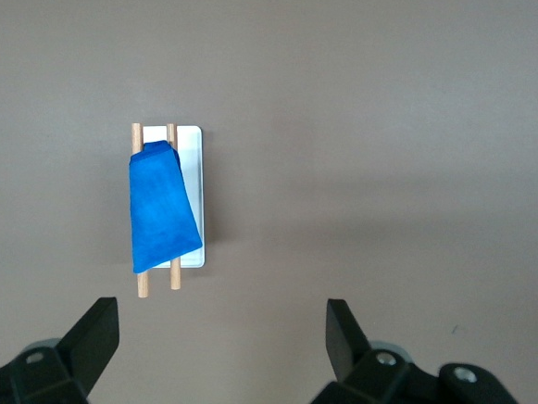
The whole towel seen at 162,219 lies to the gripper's left.
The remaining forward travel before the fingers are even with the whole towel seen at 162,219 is 320 millimeters.
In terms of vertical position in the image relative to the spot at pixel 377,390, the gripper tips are further up.
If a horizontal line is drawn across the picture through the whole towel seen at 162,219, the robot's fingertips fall below it.
